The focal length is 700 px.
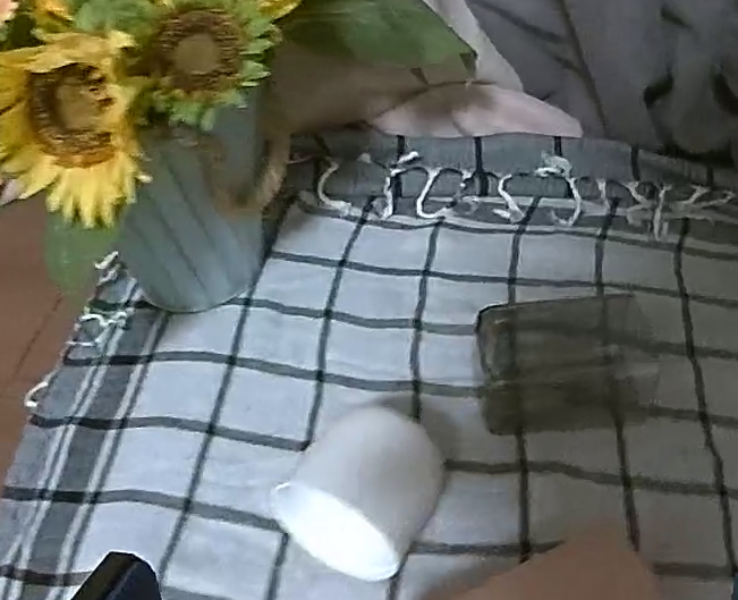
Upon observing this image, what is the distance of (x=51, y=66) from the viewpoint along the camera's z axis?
0.884ft

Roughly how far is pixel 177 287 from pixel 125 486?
0.143 metres

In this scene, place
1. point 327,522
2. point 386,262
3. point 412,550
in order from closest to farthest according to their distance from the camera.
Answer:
1. point 327,522
2. point 412,550
3. point 386,262

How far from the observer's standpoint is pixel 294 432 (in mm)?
403

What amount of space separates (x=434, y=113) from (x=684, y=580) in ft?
1.328

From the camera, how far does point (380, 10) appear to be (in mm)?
417

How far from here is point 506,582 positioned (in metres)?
0.267

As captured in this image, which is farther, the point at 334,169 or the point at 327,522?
the point at 334,169

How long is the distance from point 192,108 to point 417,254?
9.77 inches

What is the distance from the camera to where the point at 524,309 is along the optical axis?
393 mm

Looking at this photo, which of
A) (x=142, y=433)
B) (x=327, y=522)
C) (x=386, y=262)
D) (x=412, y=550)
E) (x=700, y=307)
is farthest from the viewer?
(x=386, y=262)

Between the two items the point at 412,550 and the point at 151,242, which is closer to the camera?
the point at 412,550

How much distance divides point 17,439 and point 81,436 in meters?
0.053

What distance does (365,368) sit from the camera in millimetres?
435

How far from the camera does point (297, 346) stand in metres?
0.453

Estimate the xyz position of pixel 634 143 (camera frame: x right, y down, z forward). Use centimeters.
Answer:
(20.9, -12.8, 52.0)

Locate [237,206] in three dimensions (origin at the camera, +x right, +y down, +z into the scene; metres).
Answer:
(-0.082, -0.058, 0.427)

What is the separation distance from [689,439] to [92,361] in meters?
0.393

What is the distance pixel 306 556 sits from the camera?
34.2 cm

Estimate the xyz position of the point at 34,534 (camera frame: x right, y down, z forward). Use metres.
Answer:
(-0.200, 0.131, 0.359)

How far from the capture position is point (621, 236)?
0.506 meters

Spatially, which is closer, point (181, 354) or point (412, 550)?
point (412, 550)

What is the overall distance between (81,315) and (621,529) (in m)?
0.404
